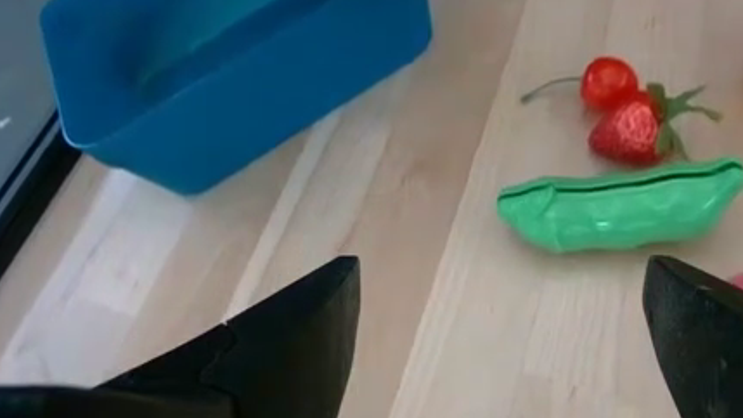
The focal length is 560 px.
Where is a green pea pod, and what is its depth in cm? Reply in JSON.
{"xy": [617, 210], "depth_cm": 21.1}
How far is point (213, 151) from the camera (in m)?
0.277
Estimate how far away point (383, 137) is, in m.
0.281
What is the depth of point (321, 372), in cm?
8.4
